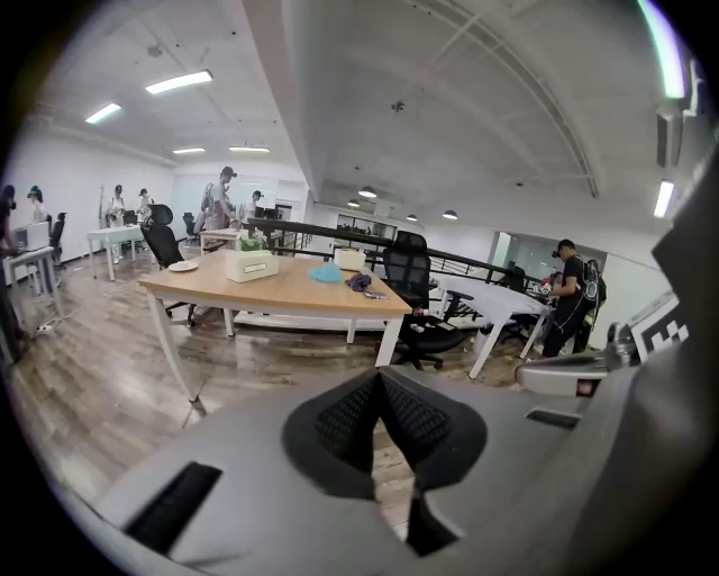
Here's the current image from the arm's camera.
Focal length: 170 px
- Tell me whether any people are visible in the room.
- Yes, several people.
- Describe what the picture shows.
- A fisheye view from a gripper shows a bright office-like room with desks, black chairs and several people standing at tables.
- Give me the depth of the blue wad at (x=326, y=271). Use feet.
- It's about 2.8 feet away.
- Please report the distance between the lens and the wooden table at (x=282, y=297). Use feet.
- Roughly 1.9 feet from the viewpoint.
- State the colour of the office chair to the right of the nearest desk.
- The office chair is black.
